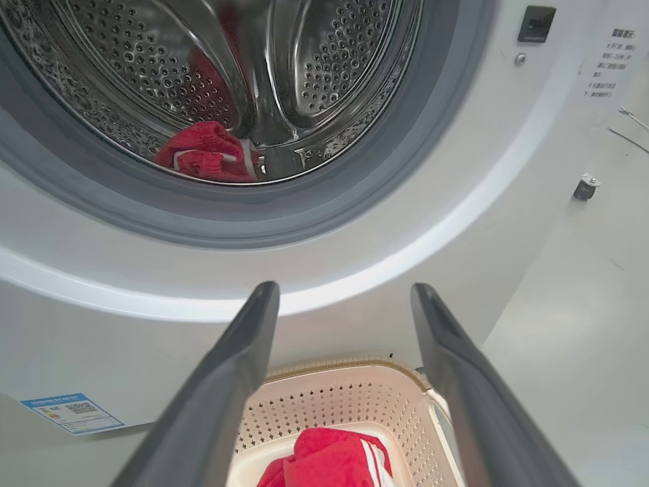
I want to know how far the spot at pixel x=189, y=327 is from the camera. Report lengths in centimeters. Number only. 31.9
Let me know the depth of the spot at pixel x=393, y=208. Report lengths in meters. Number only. 0.285
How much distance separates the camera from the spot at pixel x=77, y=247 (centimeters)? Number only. 26.2
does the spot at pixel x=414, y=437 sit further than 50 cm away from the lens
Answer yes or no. No.
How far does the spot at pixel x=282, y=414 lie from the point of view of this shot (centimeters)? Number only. 39.3
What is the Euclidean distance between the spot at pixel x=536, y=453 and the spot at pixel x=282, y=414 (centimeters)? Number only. 38.5
